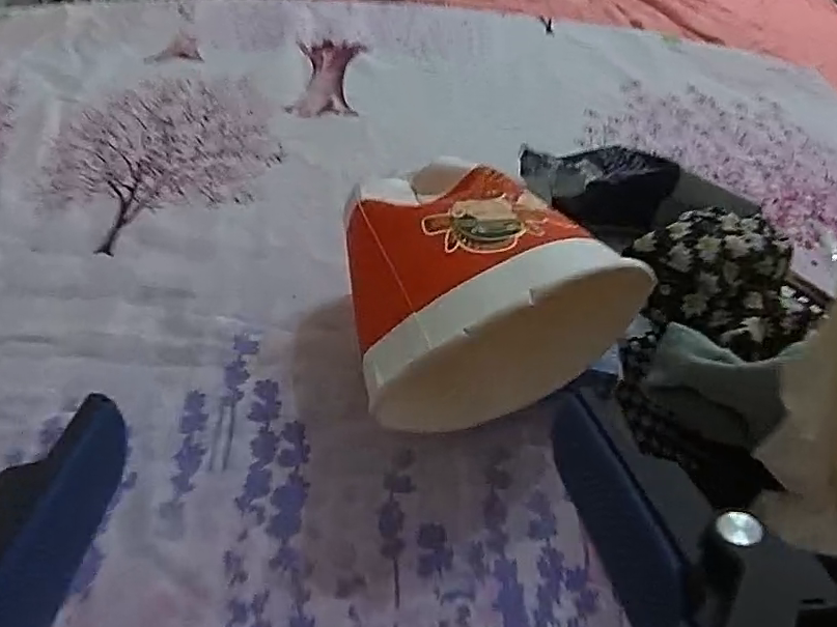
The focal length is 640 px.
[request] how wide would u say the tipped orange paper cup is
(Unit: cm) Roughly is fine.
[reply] 8
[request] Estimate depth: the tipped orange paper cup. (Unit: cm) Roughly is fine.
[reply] 16
